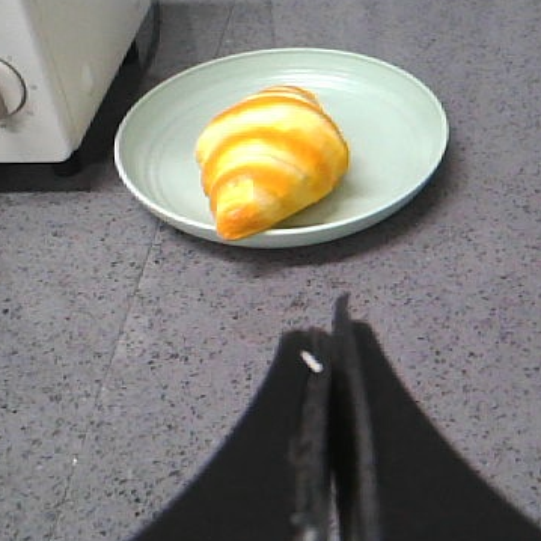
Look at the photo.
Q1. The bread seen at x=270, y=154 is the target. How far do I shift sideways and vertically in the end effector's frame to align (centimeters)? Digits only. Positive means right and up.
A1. (-2.7, -4.6)

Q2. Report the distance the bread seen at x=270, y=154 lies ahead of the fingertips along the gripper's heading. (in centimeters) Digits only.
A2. 25.2

